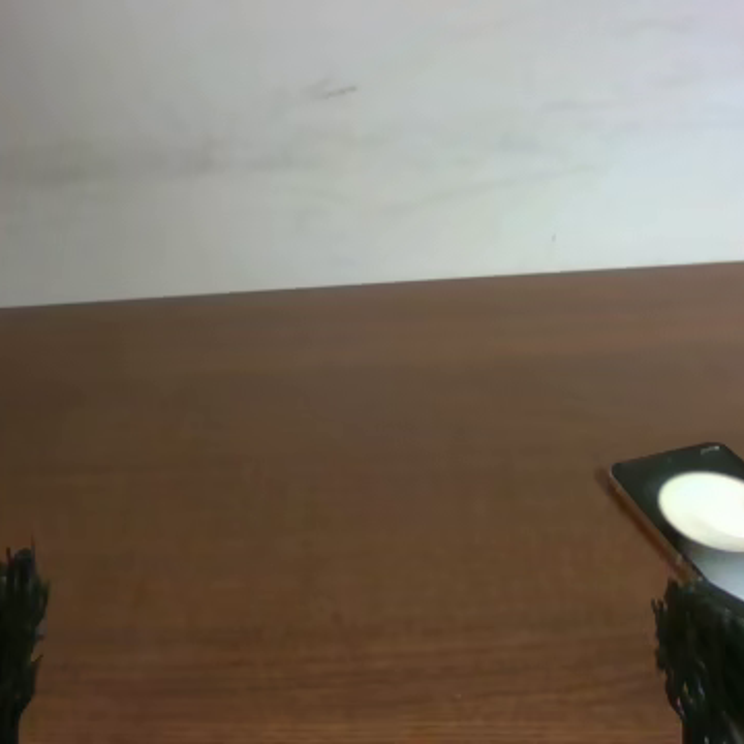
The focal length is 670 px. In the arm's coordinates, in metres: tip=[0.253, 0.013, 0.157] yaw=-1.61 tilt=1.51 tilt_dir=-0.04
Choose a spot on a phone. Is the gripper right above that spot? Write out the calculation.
Phone: at (740, 540)
Going straight down, the gripper lands: below the picture
Error right in the picture ≈ 0.162 m
Error up in the picture ≈ 0.164 m
Picture right, in the arm's axes = (cos(yaw), sin(yaw)) = (cos(-1.61), sin(-1.61)) = (-0.039, -0.999)
Picture up, in the arm's axes = (-sin(yaw), cos(yaw)) = (0.999, -0.039)
Move = error right · picture right + error up · picture up = 0.162 · (-0.039, -0.999) + 0.164 · (0.999, -0.039) = (0.158, -0.168) m
Goal = tip + move = (0.253, 0.013) + (0.158, -0.168) = (0.411, -0.155) m
Distance to move = √(0.158² + (-0.168)²) = 0.231 m
Lined up (within 0.02 m)? 0.231 ≥ 0.02, so no
